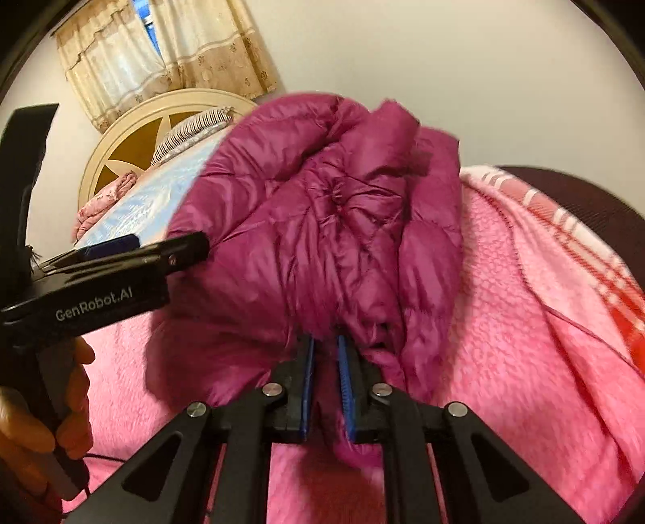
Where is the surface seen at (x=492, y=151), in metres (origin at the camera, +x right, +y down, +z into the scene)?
(0.669, -0.507, 0.731)

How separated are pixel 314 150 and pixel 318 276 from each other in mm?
122

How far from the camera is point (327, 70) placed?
4.641 feet

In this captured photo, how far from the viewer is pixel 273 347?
0.430ft

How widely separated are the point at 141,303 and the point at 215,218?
0.099m

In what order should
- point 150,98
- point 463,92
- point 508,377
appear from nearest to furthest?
point 508,377
point 463,92
point 150,98

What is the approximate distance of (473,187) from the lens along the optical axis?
0.205 metres

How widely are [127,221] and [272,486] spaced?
769mm

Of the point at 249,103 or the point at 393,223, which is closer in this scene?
the point at 393,223

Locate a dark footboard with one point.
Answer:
[564,188]

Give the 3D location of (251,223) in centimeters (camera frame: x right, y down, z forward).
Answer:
(-5.0, -3.8, 16.5)

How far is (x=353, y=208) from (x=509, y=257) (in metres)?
0.119

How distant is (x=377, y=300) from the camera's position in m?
0.115

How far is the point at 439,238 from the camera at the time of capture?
12.8 centimetres

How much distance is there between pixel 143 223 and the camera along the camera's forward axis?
0.456 m

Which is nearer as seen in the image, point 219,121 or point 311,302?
point 311,302

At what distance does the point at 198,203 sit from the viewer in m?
0.172

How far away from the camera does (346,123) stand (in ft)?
0.604
